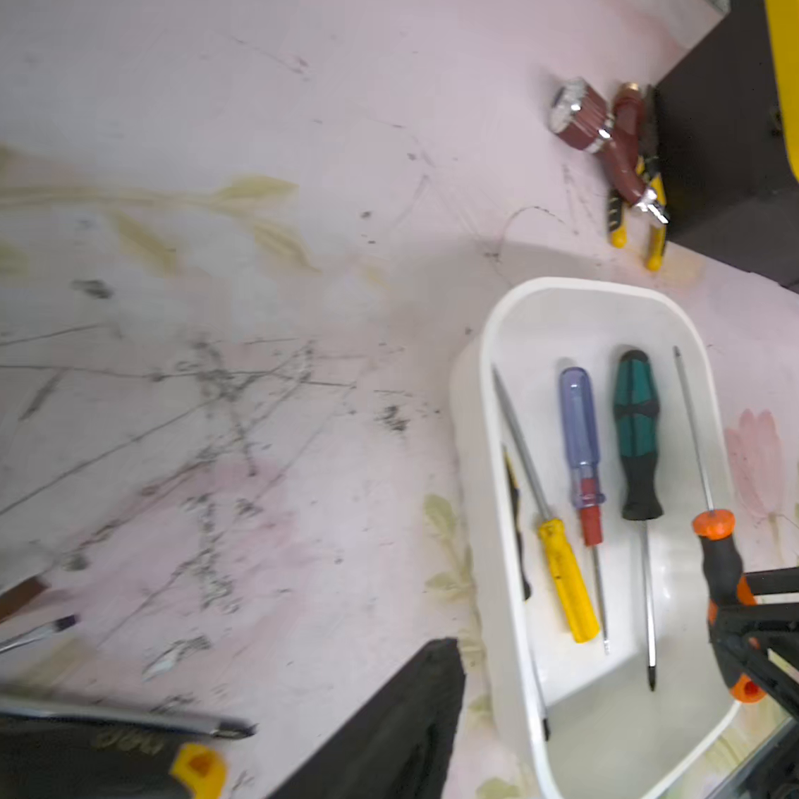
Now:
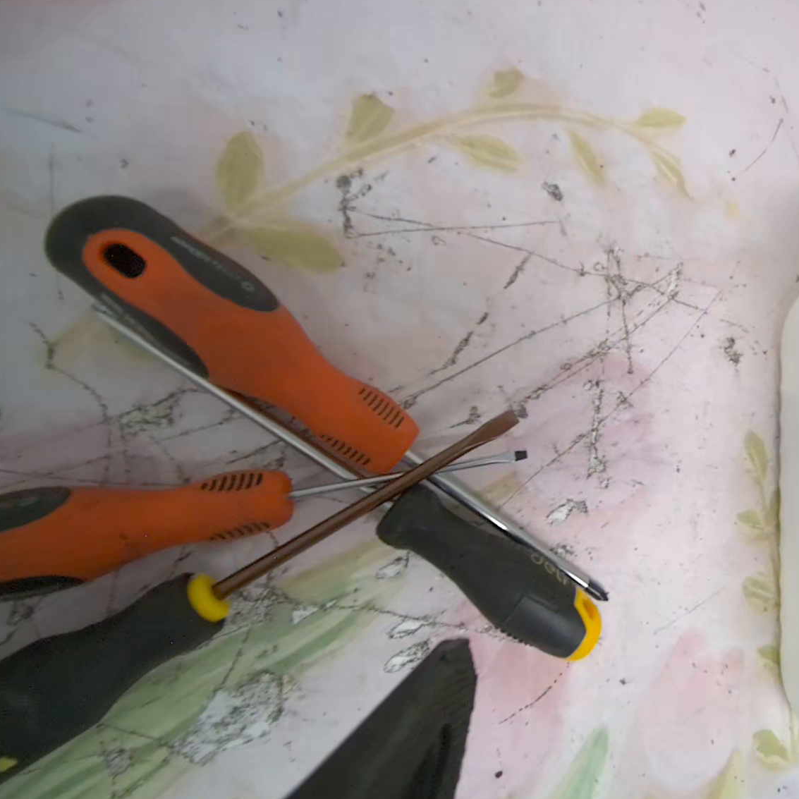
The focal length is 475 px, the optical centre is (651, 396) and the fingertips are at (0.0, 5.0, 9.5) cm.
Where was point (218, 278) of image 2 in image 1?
out of view
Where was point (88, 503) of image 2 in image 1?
out of view
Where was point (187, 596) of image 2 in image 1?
out of view
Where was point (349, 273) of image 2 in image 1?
out of view
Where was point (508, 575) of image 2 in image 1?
[49, 780]
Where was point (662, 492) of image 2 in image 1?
[320, 590]
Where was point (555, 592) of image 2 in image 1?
[134, 770]
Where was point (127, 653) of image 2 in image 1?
out of view
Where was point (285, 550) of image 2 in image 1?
out of view
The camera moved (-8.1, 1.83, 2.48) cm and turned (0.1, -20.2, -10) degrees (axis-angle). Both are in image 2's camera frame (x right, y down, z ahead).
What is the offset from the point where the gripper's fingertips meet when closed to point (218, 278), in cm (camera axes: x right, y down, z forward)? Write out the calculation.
Match in image 1: out of view, so can't triangulate
Estimated depth ≈ 13.4 cm
Right of the camera ≈ -12.3 cm
Down from the camera ≈ -3.1 cm
Offset = (right, down, depth) - fingertips = (-12.3, -3.1, 13.4) - (0.0, 5.0, 9.5) = (-12.3, -8.1, 3.9) cm
Between the fingers? no
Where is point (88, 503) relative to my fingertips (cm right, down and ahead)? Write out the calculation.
Match in image 1: out of view, so can't triangulate
Estimated depth ≈ 12.5 cm
Right of the camera = (x - centre x) × depth / focal length = (88 - 651) × 12.5 / 475 = -14.8 cm
Down from the camera = (y - centre y) × depth / focal length = (503 - 396) × 12.5 / 475 = 2.8 cm
Offset = (right, down, depth) - fingertips = (-14.8, 2.8, 12.5) - (0.0, 5.0, 9.5) = (-14.8, -2.2, 3.0) cm
Between the fingers? no
